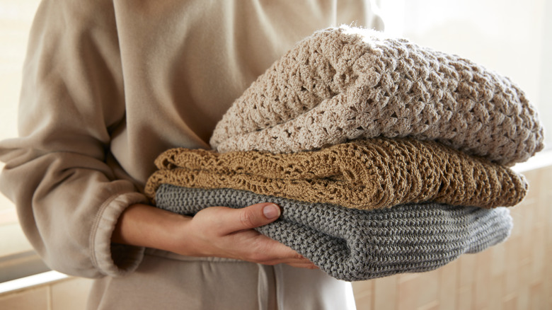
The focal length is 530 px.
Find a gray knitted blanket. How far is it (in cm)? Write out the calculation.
Position in the image: (359, 232)
Edges: (158, 207), (501, 240)
Apparent size = √((501 - 158)² + (240 - 207)²) = 345 px
True size ≈ 34.6 cm
Distance from the camera = focal length × true size / apparent size = 530 × 34.6 / 345 = 53.2 cm
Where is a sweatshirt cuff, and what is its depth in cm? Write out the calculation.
Position in the image: (104, 233)
Edges: (111, 276), (119, 194)
Apparent size = √((119 - 111)² + (276 - 194)²) = 82 px
True size ≈ 10.1 cm
Distance from the camera = focal length × true size / apparent size = 530 × 10.1 / 82 = 65.3 cm
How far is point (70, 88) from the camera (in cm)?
64.4
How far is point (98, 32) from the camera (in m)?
0.64
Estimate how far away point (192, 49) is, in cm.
67.7
